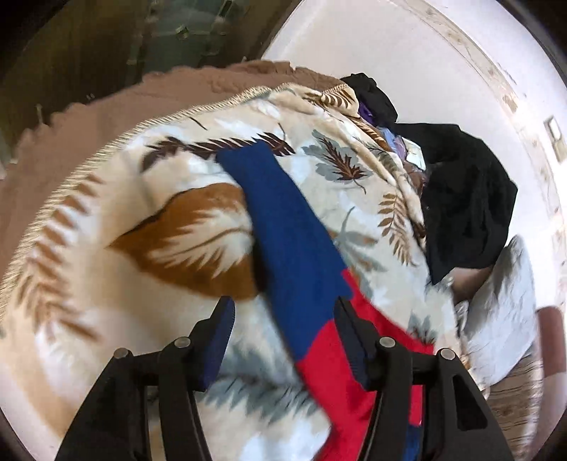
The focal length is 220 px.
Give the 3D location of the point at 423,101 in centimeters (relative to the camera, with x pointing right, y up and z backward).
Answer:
(49.7, 50.6, -52.2)

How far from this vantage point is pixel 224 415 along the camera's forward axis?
0.12 m

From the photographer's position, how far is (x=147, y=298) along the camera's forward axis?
0.406 ft

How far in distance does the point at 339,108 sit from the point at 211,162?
1.092ft

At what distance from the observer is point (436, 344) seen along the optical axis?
0.33 m

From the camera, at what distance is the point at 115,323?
103mm

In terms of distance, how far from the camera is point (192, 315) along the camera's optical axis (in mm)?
138

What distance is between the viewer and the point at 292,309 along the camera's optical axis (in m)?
0.17

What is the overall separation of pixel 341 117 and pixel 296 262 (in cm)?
34.8

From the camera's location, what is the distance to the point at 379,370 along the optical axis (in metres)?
0.06

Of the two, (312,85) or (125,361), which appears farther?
(312,85)

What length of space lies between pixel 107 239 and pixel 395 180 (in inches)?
18.22

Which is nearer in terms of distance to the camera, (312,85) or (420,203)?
(312,85)

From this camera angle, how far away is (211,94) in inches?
9.21

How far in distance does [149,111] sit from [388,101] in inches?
28.19

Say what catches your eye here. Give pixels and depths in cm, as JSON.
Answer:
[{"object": "blanket", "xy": [124, 212], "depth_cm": 13.1}]

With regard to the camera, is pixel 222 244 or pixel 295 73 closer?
pixel 222 244

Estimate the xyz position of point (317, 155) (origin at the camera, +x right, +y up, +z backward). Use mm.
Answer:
(52, 134, -305)
